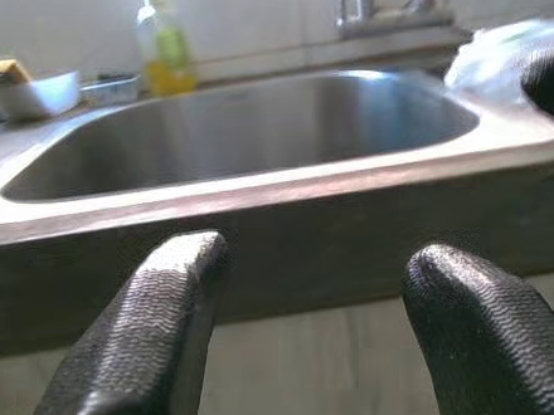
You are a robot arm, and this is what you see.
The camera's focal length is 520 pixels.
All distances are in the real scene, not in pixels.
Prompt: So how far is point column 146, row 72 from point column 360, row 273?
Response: Close to 22.7 inches.

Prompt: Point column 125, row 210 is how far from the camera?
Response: Approximately 13.2 inches.

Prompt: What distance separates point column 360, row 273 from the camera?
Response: I'd say 13.0 inches.

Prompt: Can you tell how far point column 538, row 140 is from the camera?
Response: About 13.6 inches.

